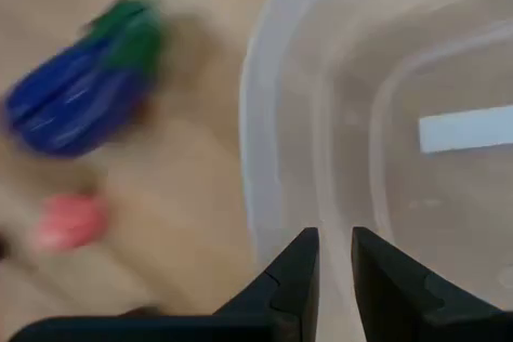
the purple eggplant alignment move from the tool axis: 3.6in to the left and 1.9in up
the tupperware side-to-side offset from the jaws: 1.5in to the right
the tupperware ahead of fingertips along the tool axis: 1.1in
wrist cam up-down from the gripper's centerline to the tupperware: 1.2in up
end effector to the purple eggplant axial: 1.2in
